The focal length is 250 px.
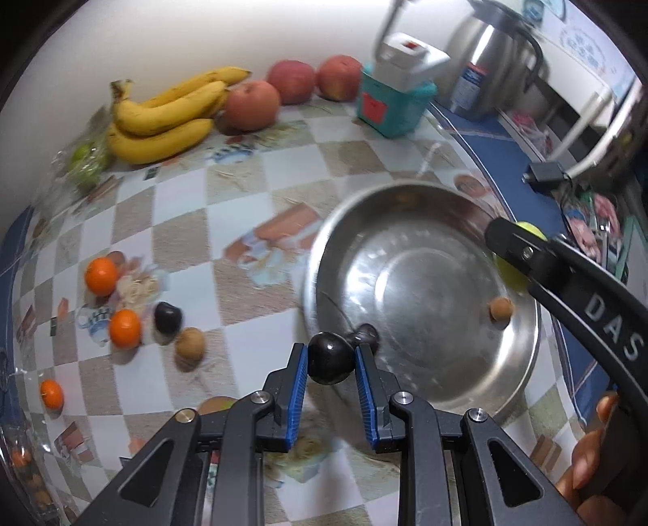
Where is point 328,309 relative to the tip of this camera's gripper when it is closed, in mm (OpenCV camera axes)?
(1, -16, 56)

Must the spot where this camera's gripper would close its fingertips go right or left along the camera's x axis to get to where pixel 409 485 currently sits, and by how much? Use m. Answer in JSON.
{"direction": "right", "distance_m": 0.019}

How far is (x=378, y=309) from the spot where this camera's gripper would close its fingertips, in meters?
0.088

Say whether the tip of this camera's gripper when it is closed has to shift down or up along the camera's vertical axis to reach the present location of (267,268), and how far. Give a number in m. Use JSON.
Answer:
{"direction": "up", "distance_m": 0.049}

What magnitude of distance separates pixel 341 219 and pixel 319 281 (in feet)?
0.179

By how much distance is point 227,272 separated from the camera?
204 mm

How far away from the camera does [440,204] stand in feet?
0.744

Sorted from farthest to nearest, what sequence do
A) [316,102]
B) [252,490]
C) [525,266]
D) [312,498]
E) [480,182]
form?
[316,102] → [480,182] → [312,498] → [525,266] → [252,490]

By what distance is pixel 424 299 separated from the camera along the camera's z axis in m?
0.214

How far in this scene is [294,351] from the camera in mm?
108

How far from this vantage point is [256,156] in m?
0.248

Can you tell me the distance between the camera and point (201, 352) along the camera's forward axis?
0.170 m

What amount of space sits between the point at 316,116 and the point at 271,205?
0.549ft

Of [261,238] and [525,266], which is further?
[261,238]

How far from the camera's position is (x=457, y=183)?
26.4 centimetres

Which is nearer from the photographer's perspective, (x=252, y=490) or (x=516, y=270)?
(x=252, y=490)

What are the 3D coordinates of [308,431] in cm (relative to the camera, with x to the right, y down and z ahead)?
(-1.6, 11.5, 17.0)

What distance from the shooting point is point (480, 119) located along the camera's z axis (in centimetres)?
33.7

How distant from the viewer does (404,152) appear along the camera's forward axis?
0.273m

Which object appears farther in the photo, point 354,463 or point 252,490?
point 354,463

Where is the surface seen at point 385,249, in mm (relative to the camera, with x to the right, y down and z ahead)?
(53, -33, 225)

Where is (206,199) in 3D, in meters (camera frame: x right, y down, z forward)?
(-0.126, -0.089, 0.225)

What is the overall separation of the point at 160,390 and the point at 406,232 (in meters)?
0.274

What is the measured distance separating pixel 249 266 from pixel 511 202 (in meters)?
0.353

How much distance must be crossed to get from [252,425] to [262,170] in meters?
0.249

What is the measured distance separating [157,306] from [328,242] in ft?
0.497

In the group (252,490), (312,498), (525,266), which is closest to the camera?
(252,490)
